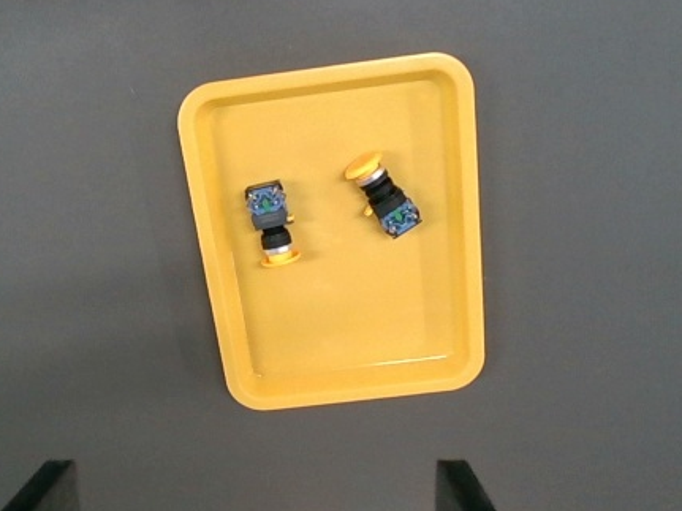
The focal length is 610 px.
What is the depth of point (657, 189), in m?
0.584
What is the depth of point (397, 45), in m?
0.552
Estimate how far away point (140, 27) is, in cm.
55.3
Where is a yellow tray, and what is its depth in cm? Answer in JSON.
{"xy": [374, 315], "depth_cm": 63.5}
